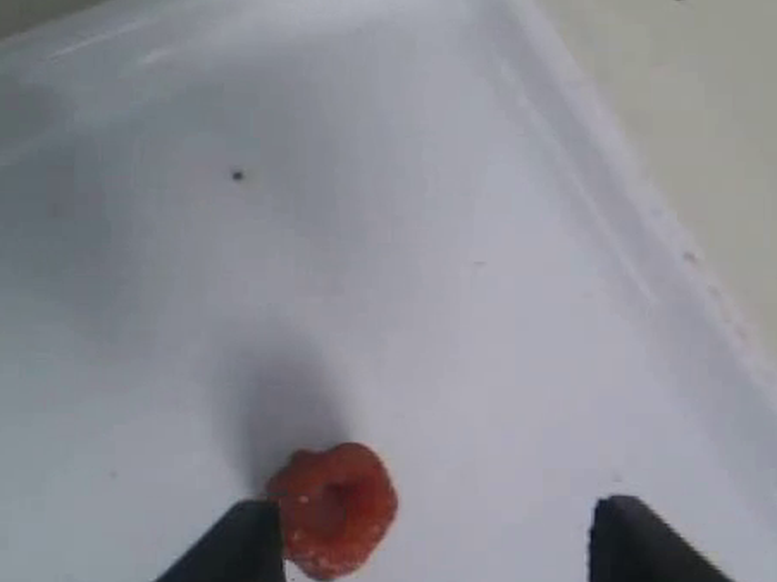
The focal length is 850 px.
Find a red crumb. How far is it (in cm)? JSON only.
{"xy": [335, 495], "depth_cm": 14.9}
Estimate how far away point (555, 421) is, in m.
0.18
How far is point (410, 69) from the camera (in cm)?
19.0
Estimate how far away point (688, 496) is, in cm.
17.8
